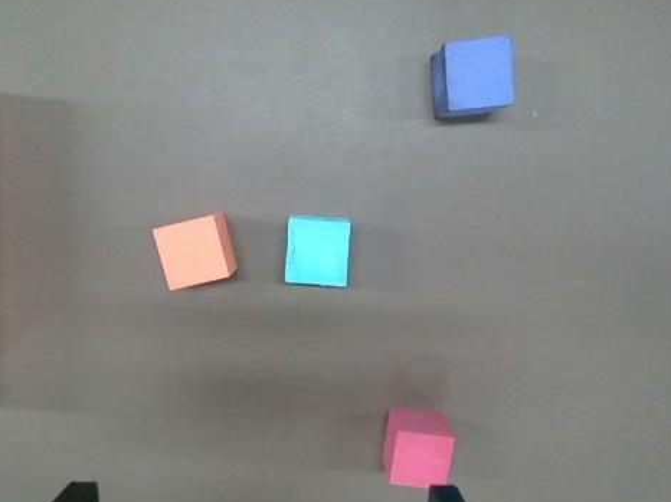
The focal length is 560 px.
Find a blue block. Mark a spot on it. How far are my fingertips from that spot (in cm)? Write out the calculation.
Where the fingertips would meet: pixel (266, 497), depth ≈ 16.4 cm
Blue block: pixel (471, 71), depth ≈ 49.1 cm
Forward = object depth - fingertip depth = 49.1 - 16.4 = 32.7 cm
Right of the fingertips ≈ 16.1 cm
Down from the fingertips ≈ -25.3 cm
Straight-line distance = sqrt(forward^2 + right^2 + down^2) = sqrt(32.7^2 + 16.1^2 + (-25.3)^2) = 44.4 cm
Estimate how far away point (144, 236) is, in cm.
58.4
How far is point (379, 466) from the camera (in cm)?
62.8
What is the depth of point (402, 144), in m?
0.560
